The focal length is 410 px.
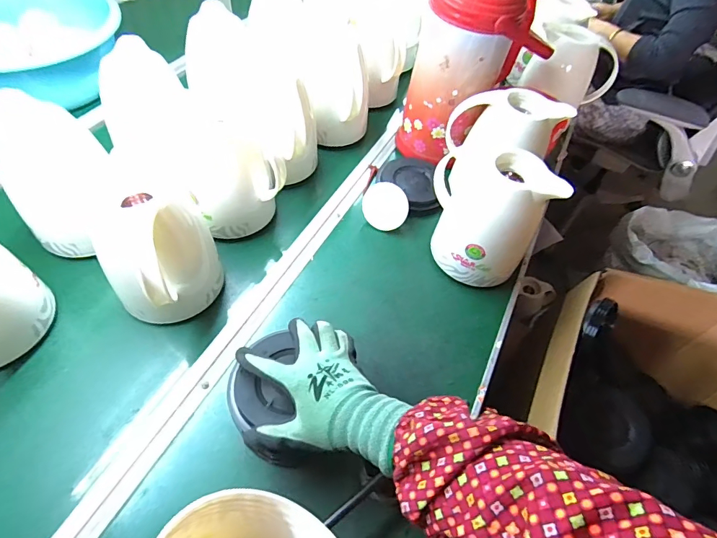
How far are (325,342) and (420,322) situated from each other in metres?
0.240

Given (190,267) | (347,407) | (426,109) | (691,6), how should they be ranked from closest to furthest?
1. (347,407)
2. (190,267)
3. (426,109)
4. (691,6)

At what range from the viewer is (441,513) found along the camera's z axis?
31.1 centimetres

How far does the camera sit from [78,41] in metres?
1.058

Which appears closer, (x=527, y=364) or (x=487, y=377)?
(x=487, y=377)

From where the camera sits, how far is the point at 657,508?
23.6 cm

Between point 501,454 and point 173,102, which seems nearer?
point 501,454

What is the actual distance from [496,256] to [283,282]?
0.352 meters

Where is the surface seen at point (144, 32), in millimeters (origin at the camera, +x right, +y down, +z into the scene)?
(-553, -612, 1057)

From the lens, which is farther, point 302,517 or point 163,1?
point 163,1

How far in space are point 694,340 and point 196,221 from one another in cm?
115.2

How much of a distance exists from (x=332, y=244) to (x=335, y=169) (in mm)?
219

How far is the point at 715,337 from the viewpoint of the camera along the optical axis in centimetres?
97.4

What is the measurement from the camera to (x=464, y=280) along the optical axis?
70.3 cm

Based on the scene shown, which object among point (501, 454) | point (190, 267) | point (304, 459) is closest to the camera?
point (501, 454)

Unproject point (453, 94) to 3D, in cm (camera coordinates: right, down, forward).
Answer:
(17.7, -32.6, 76.2)

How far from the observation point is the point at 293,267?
2.331 ft

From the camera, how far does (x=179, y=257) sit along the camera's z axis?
0.537 meters

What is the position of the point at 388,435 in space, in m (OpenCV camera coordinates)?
(0.027, 0.148, 0.365)

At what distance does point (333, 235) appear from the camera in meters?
0.766

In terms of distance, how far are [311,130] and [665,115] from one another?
63.54 inches

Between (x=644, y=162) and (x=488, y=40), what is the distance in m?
1.641

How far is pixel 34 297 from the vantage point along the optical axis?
1.841ft
